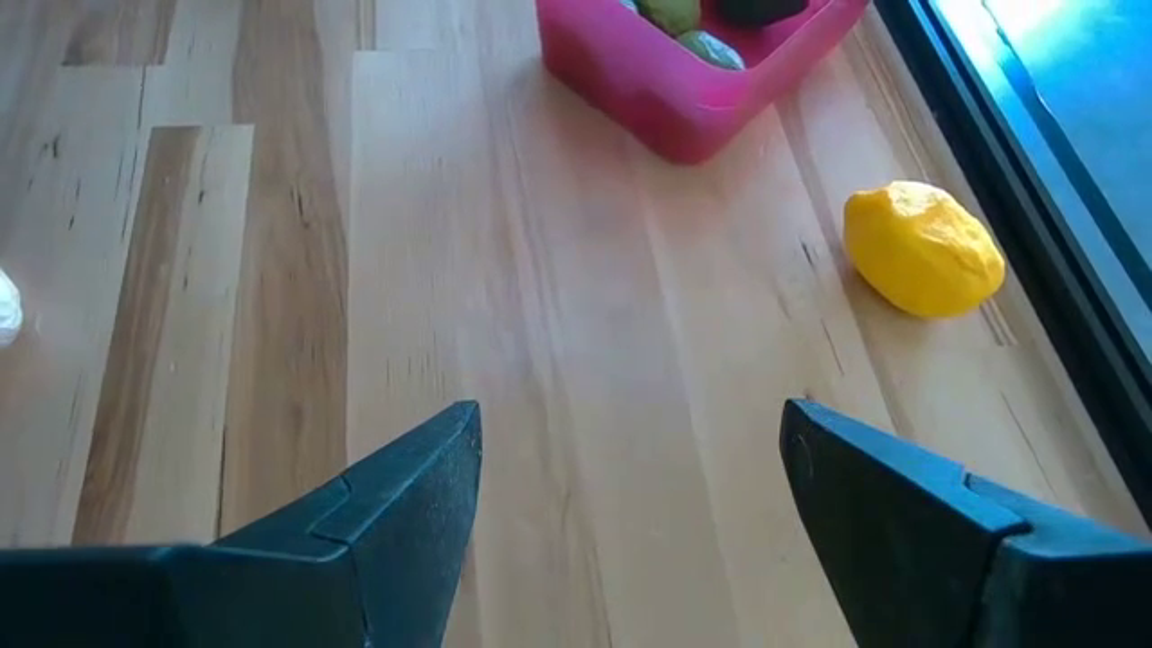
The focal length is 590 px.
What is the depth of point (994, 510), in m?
0.065
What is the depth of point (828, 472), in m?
0.089
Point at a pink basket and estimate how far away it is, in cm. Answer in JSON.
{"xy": [693, 83], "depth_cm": 24.2}
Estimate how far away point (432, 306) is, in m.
0.246
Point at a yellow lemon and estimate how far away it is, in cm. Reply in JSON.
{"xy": [924, 247], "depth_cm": 23.8}
